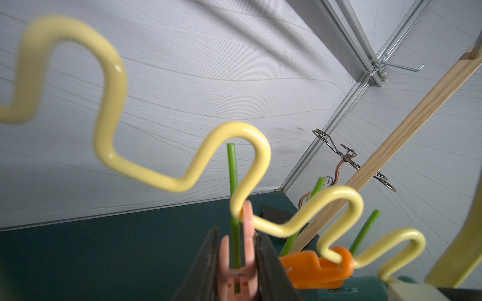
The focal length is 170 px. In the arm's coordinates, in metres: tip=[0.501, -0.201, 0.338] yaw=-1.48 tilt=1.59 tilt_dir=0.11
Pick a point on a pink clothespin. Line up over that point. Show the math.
Pink clothespin: at (245, 275)
Going straight down, the gripper lands at: (238, 241)
Error right in the picture ≈ -0.002 m
Error up in the picture ≈ -0.022 m
Picture right, in the arm's axes = (cos(yaw), sin(yaw)) = (cos(-1.48), sin(-1.48)) = (0.091, -0.996)
Picture up, in the arm's axes = (-sin(yaw), cos(yaw)) = (0.996, 0.091)
Move = error right * picture right + error up * picture up = -0.002 * (0.091, -0.996) + (-0.022) * (0.996, 0.091) = (-0.022, 0.000) m
New position = tip + move = (0.501, -0.201) + (-0.022, 0.000) = (0.479, -0.201) m
Distance to move = sqrt((-0.022)^2 + 0.000^2) = 0.022 m
Lined up before moving (within 0.02 m)? 0.022 >= 0.02, so no
